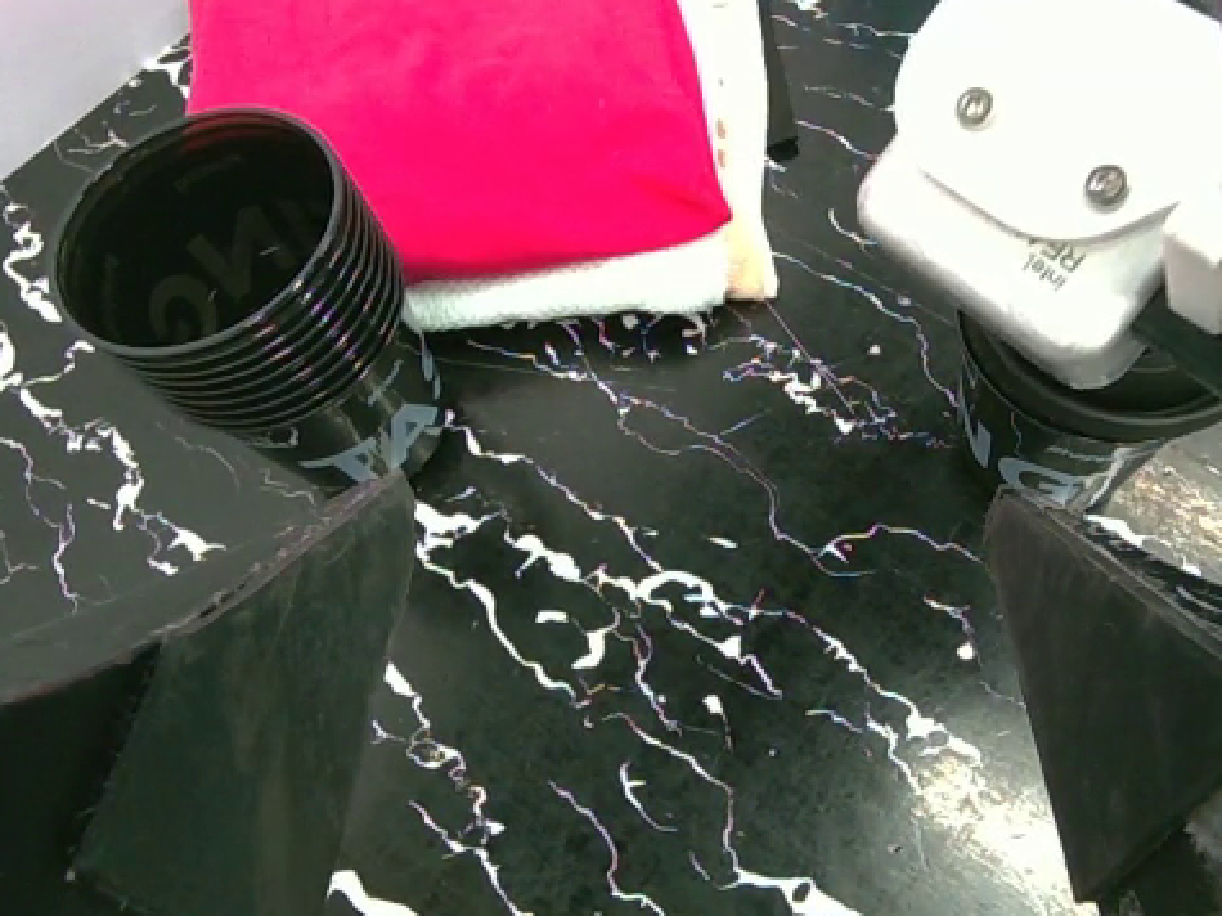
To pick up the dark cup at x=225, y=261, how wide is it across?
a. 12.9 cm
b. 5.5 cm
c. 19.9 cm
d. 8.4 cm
d. 8.4 cm
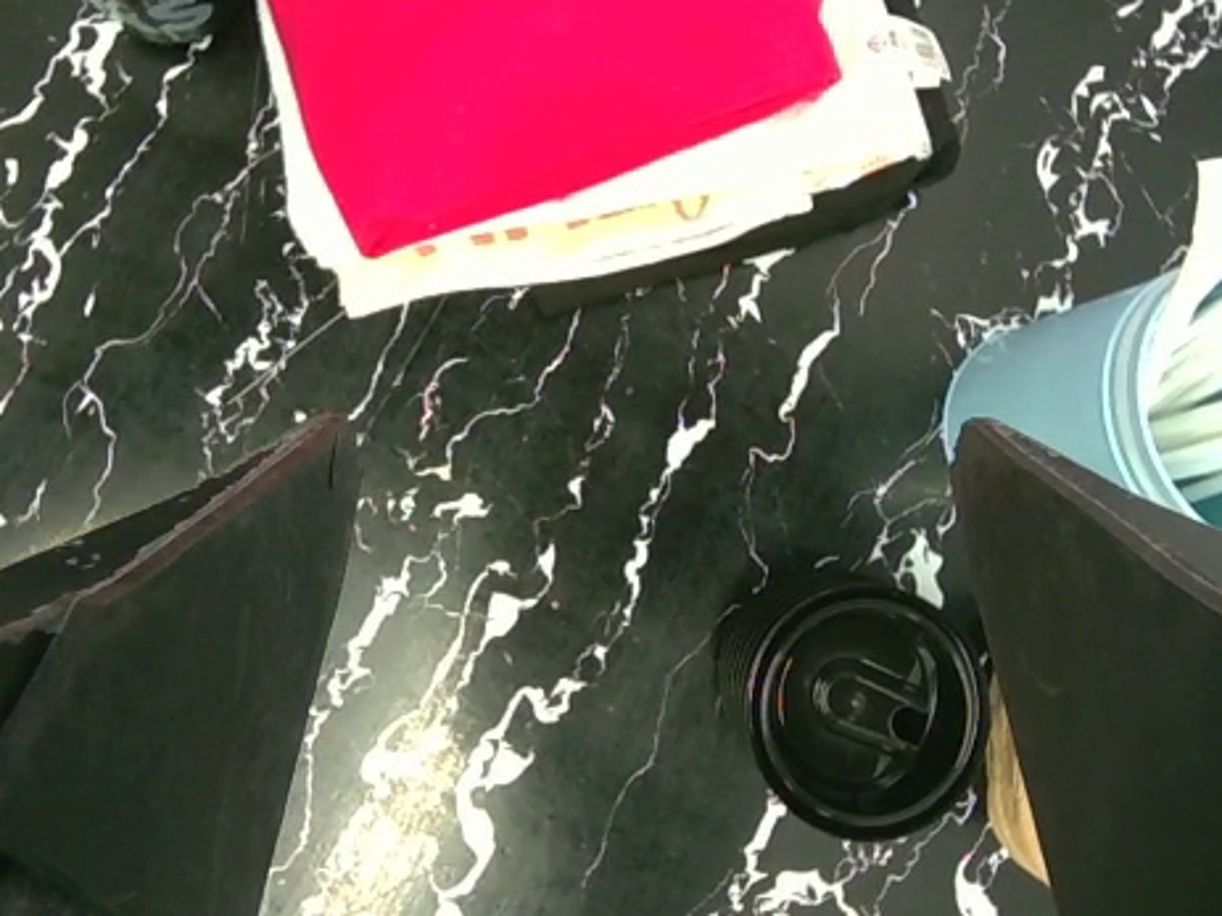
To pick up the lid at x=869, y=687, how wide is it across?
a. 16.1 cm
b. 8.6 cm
b. 8.6 cm
